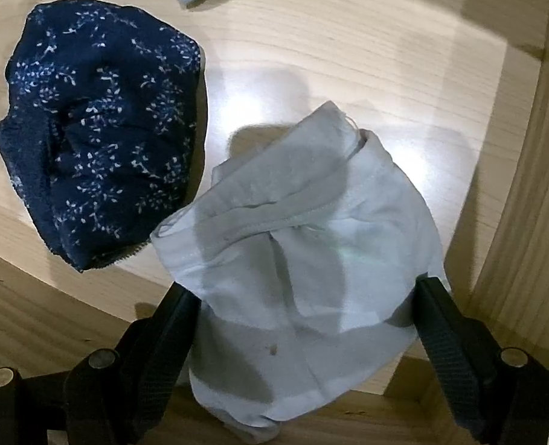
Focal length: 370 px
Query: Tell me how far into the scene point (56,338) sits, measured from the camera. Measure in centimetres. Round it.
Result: About 13 centimetres
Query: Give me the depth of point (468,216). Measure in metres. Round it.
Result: About 0.13 metres
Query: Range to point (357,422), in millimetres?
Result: About 138 millimetres
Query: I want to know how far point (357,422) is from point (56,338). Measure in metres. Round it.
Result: About 0.13 metres
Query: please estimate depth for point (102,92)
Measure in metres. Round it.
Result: About 0.10 metres
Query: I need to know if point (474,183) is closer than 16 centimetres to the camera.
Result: Yes
